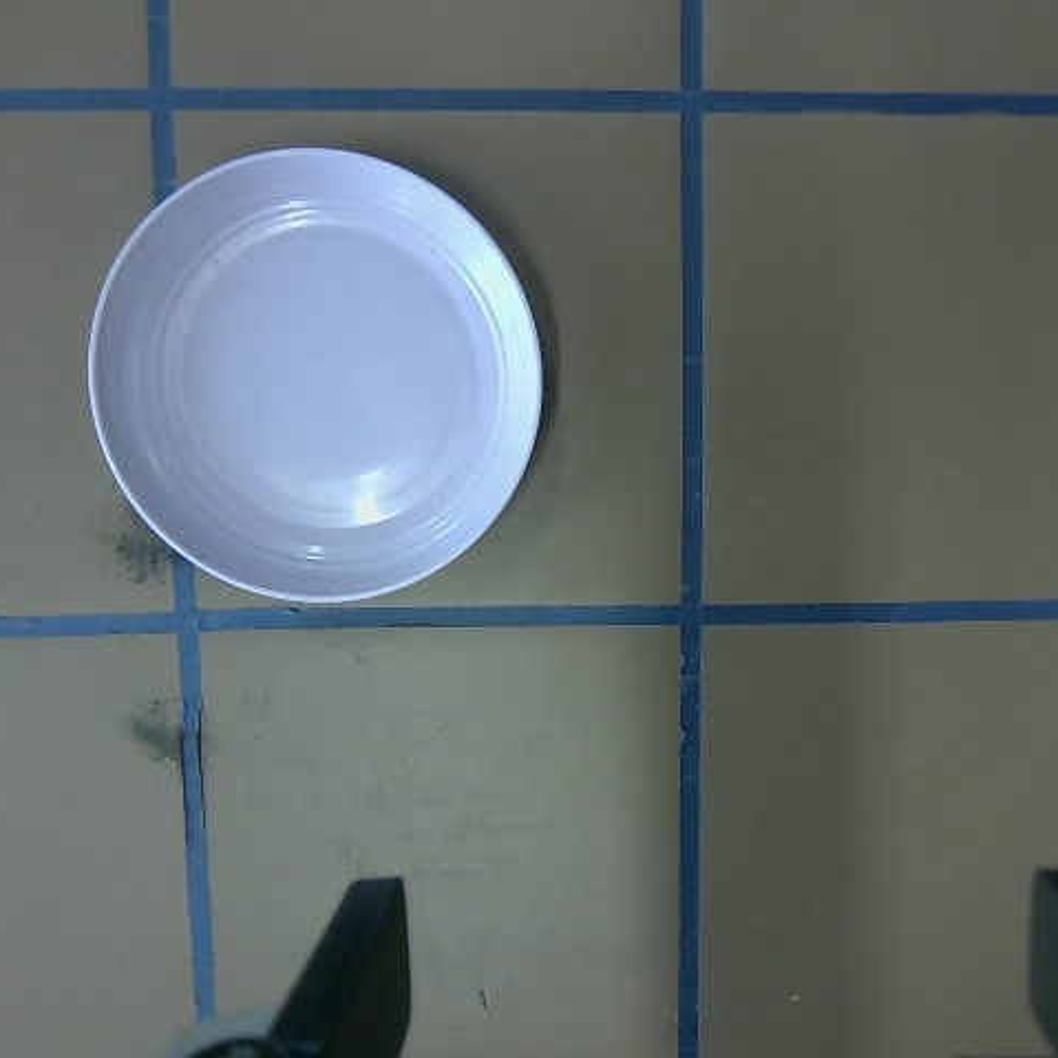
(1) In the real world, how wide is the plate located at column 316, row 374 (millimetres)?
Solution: Roughly 199 millimetres.
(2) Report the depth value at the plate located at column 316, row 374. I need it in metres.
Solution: Roughly 0.473 metres.
